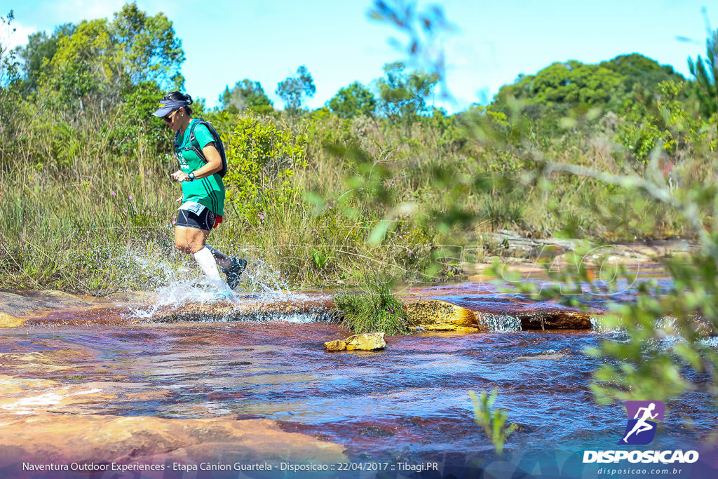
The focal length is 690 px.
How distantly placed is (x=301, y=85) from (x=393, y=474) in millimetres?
53739

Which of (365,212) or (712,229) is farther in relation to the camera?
(365,212)

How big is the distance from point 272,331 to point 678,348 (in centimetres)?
470

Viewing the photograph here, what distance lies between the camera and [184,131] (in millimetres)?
6480

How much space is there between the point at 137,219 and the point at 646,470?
7.66 metres

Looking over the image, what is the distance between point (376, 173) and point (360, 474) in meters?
1.39

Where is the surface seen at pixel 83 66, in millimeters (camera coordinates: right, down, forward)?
(-8901, -5587, 22156)

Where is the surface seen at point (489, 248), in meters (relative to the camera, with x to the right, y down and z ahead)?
(2.40, 0.17, 12.68)

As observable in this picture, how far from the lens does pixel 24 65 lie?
12.7 m

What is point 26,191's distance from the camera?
9406 mm

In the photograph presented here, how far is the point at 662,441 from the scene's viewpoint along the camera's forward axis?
325 cm

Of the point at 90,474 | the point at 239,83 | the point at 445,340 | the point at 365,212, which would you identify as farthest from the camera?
the point at 239,83

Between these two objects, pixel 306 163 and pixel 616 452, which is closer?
pixel 616 452

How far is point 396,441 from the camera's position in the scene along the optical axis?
312cm

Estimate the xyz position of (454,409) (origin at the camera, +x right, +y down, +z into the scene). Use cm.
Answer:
(51, 90, 363)

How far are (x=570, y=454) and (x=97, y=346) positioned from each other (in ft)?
12.1

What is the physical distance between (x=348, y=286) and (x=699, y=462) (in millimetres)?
4722

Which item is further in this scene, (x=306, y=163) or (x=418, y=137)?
(x=418, y=137)

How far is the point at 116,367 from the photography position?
14.9 ft

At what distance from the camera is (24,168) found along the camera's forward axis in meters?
9.74

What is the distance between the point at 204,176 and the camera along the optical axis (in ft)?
20.4

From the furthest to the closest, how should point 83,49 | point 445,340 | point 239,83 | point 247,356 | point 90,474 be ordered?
1. point 239,83
2. point 83,49
3. point 445,340
4. point 247,356
5. point 90,474

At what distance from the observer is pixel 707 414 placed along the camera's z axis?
364 cm
